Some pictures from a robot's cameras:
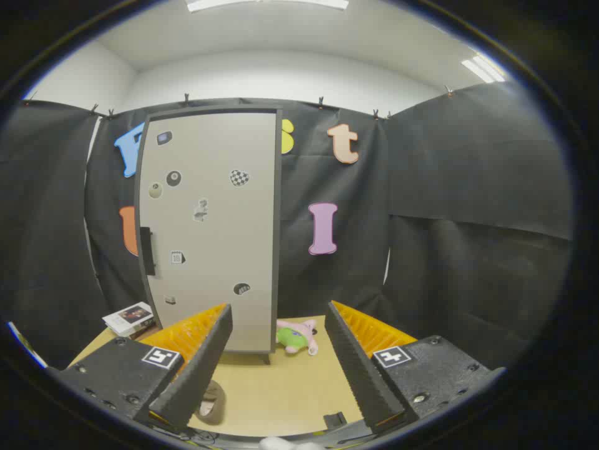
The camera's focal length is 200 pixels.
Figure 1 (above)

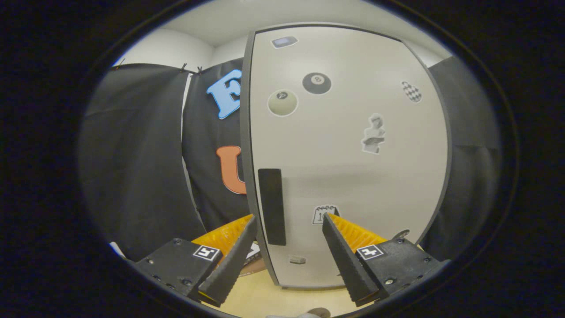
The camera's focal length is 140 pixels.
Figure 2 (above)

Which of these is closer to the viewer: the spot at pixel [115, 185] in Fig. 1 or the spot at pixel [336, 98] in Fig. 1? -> The spot at pixel [115, 185] in Fig. 1.
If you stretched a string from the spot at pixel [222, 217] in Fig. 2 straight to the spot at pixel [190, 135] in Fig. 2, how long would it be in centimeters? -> 71.3 cm.
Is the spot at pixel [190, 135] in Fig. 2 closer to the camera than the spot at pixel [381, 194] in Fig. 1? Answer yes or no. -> Yes.
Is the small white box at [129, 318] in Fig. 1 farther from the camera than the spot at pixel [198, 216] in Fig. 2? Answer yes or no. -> No.
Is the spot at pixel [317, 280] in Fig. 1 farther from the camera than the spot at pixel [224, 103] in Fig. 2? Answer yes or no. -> Yes.
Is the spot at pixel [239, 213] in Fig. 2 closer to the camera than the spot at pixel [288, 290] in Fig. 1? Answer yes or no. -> Yes.
